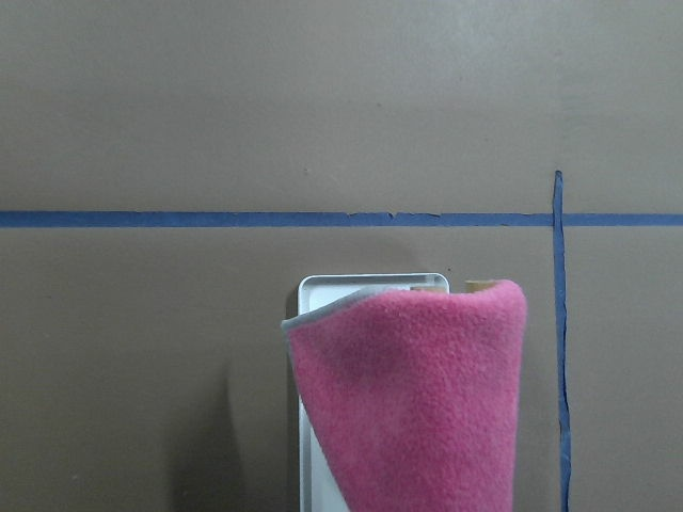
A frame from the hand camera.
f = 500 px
(1) I'd like to know which is nearer the camera: point <144, 293> or point <591, 79>.
Solution: point <144, 293>
(2) Depth estimate for point <353, 264>, please. I need it in millimetres. Leave out the unit.
Solution: 343
(3) Find the distance between point <261, 331> and the camera. I need it in millimetres. Leave out the unit.
Solution: 326
(4) Work out how far point <402, 205> is from the camera's viewpoint. I need it in millimetres. Leave out the unit.
Solution: 353
(5) What depth does the camera see point <22, 474> at? I need it in millimetres. Leave out the unit.
Solution: 290
(6) Along the viewing direction, how far away is point <254, 275>? I need it in millimetres. Leave out the unit.
Solution: 326
(7) Please estimate how far point <353, 264> lies from point <591, 79>. I need it in millimetres. Leave out the unit.
Solution: 246
